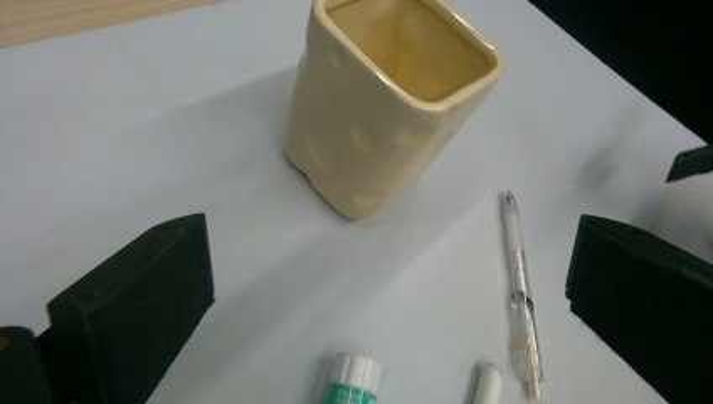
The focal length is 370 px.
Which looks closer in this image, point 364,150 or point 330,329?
point 364,150

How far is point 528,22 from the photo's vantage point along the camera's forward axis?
45.7cm

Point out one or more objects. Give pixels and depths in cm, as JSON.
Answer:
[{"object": "cup", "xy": [387, 101], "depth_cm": 15.5}]

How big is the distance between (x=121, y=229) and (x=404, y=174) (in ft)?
0.52

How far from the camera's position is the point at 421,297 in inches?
9.21

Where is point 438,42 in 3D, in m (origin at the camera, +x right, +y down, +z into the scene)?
(0.047, -0.091, 0.208)

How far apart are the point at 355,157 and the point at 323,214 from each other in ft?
0.21

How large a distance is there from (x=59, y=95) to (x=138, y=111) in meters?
0.04

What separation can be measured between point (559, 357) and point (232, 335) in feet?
0.69

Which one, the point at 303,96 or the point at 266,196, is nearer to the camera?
the point at 303,96

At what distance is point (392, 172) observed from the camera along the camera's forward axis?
19.1 cm

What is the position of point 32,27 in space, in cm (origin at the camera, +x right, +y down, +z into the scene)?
(-22.9, -12.4, 25.7)

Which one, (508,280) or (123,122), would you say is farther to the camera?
(508,280)

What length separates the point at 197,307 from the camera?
82 mm

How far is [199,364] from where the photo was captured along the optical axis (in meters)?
0.18

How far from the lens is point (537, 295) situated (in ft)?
0.86

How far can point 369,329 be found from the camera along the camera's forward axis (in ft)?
0.70

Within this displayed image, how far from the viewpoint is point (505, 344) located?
0.24 meters
